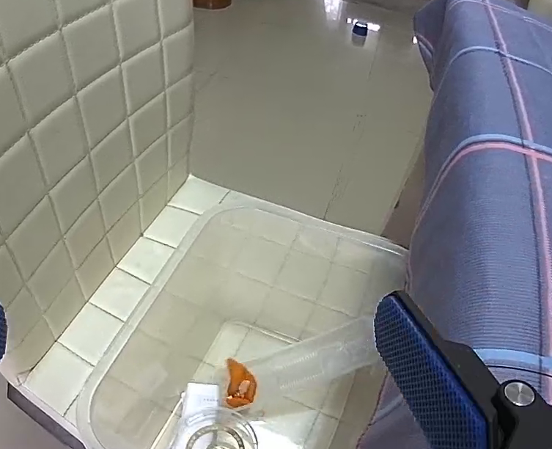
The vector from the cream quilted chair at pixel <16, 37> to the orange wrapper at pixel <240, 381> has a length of 36.5 centimeters.
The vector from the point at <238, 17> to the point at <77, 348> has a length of 199.6 centimeters.
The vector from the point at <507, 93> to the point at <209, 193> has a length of 43.3 centimeters.
